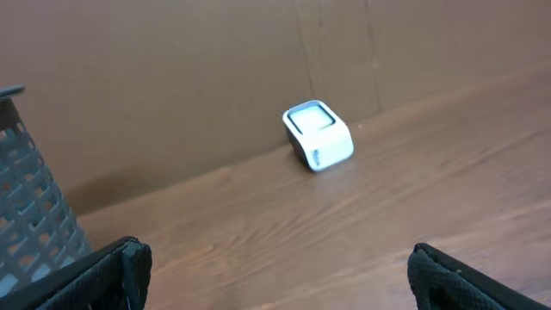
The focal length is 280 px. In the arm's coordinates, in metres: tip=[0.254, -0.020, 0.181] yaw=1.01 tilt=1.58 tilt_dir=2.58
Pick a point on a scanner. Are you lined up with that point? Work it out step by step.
Scanner: at (318, 136)
Spot straight below the gripper: below the image
Gap right in the image ≈ 0.040 m
Gap up in the image ≈ 0.382 m
Image right, in the arm's axes = (cos(yaw), sin(yaw)) = (cos(1.01), sin(1.01)) = (0.532, 0.847)
Image up, in the arm's axes = (-sin(yaw), cos(yaw)) = (-0.847, 0.532)
Move = gap right × image right + gap up × image up = 0.040 × (0.532, 0.847) + 0.382 × (-0.847, 0.532) = (-0.302, 0.237) m
New position = tip + move = (0.254, -0.020) + (-0.302, 0.237) = (-0.048, 0.217) m
Length of the move = √((-0.302)² + 0.237²) = 0.384 m
Lined up (within 0.02 m)? 0.384 ≥ 0.02, so no
